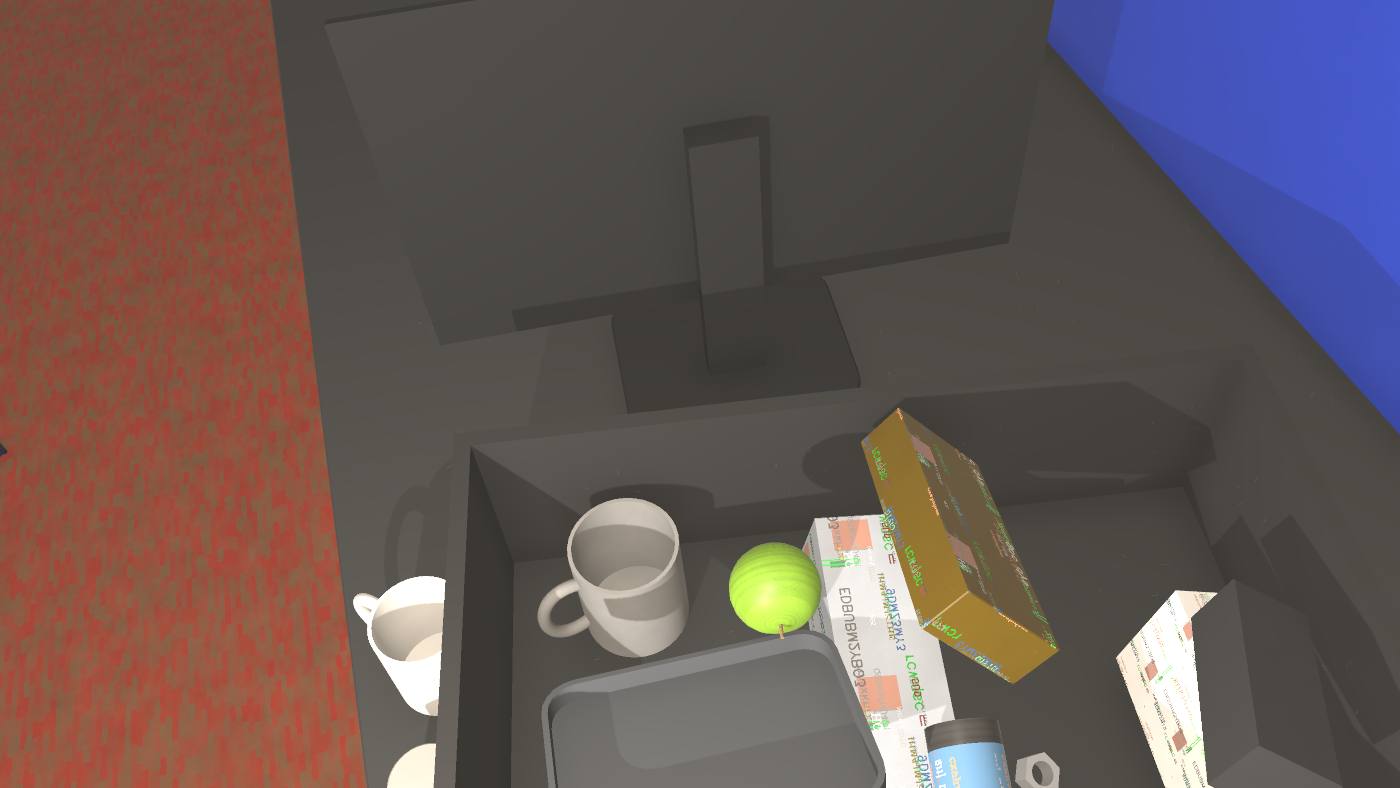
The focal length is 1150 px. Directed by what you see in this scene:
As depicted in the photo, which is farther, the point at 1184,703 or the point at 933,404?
the point at 933,404

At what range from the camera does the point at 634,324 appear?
3.731 ft

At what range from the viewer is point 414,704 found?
89.3cm

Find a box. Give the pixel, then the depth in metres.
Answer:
(956, 550), 0.724 metres

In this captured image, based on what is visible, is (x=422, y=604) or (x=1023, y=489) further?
(x=1023, y=489)

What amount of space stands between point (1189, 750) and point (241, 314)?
2.00 m

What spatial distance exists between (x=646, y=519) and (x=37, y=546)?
152.7 centimetres

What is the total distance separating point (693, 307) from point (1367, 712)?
2.173 ft

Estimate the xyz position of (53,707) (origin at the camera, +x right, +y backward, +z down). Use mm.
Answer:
(-994, -1773, 482)

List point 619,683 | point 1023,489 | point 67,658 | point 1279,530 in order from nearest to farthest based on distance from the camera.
point 619,683, point 1279,530, point 1023,489, point 67,658

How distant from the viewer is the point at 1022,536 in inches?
37.94

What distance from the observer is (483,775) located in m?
0.77

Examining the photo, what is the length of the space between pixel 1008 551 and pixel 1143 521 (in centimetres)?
23.6

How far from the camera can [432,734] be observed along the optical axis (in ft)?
2.92

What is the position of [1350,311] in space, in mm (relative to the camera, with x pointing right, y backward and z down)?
(577, -1024, -73)

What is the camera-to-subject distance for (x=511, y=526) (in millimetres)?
938

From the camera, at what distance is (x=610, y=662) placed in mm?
916

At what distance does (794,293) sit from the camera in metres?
1.15
